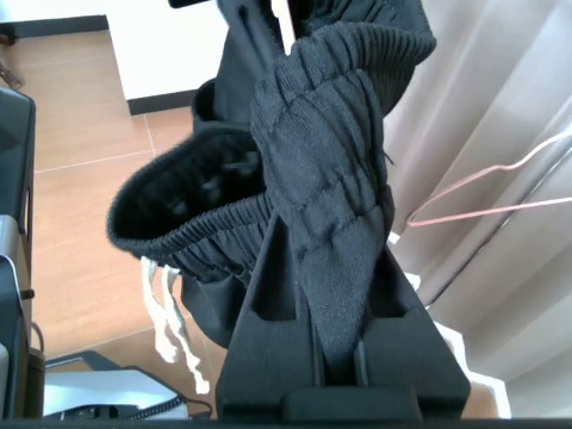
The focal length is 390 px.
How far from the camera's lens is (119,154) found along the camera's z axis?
173.0cm

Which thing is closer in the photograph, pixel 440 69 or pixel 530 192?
pixel 530 192

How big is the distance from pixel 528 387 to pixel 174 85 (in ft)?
6.038

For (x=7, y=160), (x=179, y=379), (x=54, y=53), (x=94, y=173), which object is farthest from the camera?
(x=54, y=53)

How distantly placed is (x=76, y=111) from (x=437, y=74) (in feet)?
5.346

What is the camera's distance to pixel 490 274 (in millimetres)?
1115

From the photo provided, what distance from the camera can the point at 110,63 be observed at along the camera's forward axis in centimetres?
211.4

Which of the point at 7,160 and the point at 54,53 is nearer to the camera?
the point at 7,160

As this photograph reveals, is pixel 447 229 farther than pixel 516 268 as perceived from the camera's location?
Yes

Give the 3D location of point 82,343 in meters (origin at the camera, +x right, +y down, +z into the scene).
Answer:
(-0.658, 0.419, 1.238)

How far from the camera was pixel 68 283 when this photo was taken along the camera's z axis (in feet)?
4.432

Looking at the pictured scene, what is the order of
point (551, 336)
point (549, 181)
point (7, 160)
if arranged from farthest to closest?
point (551, 336) → point (549, 181) → point (7, 160)

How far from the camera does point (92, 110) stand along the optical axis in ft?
6.140

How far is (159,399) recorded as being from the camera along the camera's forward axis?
0.930 meters

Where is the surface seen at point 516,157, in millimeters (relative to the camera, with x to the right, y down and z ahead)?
(589, -145, 975)

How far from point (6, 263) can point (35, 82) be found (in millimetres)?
1965

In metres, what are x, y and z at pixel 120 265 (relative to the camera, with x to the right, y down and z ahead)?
(-0.609, 0.187, 1.416)

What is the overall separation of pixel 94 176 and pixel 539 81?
5.239 feet

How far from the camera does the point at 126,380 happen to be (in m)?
0.956

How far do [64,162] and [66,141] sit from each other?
5.37 inches

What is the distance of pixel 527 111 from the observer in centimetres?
89.9

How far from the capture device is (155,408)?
918 mm

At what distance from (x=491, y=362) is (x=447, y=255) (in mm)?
366
